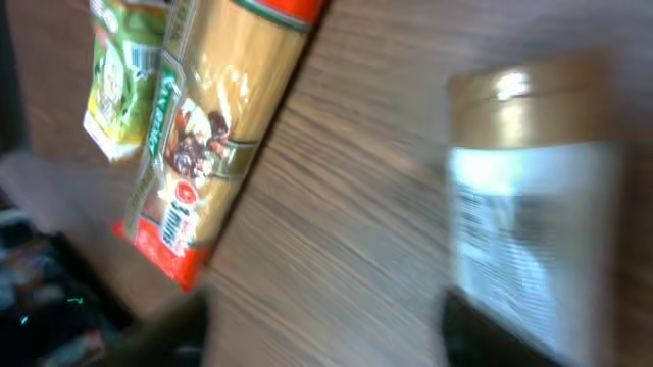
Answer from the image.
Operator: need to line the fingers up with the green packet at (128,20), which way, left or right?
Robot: Left
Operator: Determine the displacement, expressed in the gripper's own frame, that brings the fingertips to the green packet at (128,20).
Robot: 12.6 centimetres left, 7.8 centimetres up, 16.0 centimetres forward
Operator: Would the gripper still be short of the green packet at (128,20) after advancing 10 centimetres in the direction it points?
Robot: Yes
